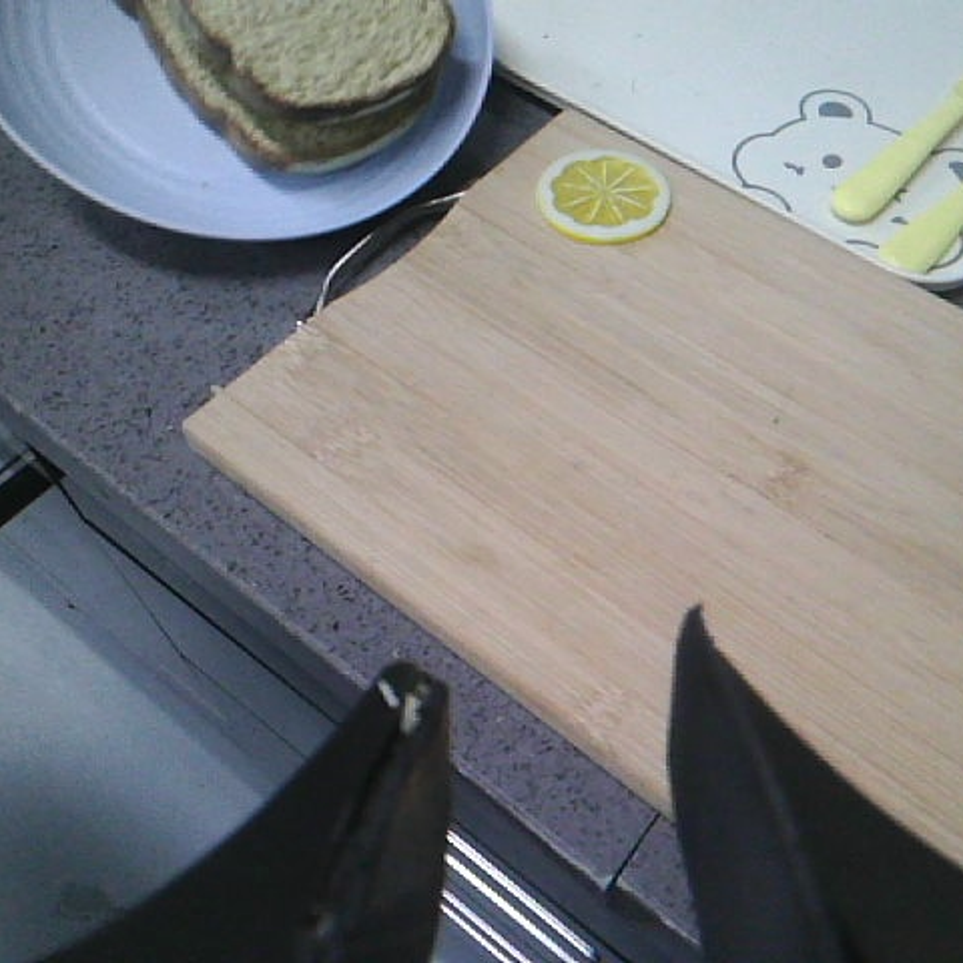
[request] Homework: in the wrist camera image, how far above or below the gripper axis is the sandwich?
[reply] up: 2.8 inches
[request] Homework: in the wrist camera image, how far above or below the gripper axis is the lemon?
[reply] up: 1.1 inches
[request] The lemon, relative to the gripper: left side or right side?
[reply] right
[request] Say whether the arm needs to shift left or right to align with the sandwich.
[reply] left
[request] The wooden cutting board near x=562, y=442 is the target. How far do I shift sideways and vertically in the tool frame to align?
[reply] right: 0.2 inches and down: 2.0 inches
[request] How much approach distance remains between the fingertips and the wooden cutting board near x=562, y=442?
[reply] approximately 9.6 inches
